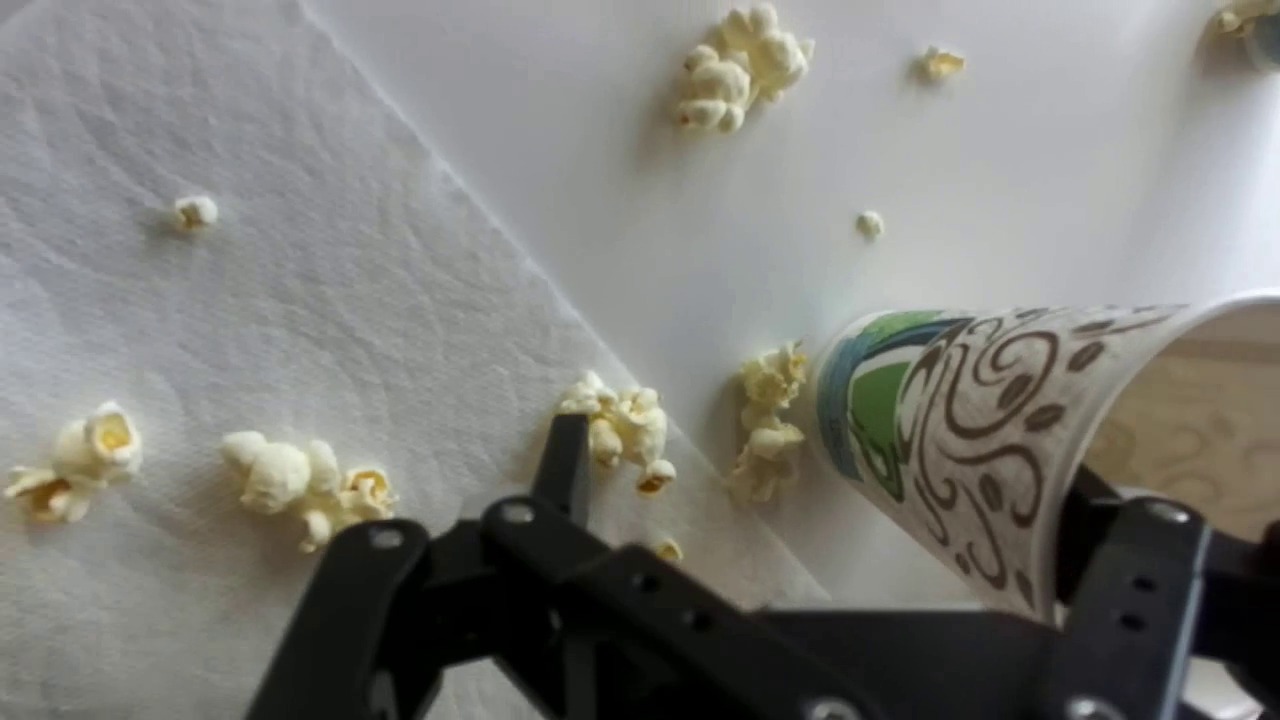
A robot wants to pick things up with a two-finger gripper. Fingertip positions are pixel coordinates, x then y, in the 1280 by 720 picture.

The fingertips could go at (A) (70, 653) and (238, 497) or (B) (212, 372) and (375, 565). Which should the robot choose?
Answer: B

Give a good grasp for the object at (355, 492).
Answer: [[226, 544], [373, 417]]

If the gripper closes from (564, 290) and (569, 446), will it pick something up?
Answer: No

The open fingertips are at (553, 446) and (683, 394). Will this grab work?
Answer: Yes

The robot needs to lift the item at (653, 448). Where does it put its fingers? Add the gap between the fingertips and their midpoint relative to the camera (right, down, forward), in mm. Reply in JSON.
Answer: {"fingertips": [[550, 440], [684, 426]], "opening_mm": 41, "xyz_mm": [-7, 19, 202]}

